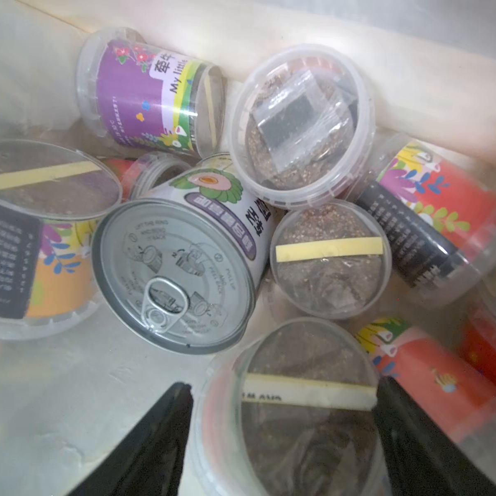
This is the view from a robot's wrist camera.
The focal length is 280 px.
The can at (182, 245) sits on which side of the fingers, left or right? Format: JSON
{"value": "left"}

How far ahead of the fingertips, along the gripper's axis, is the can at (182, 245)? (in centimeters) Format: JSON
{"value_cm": 5.2}

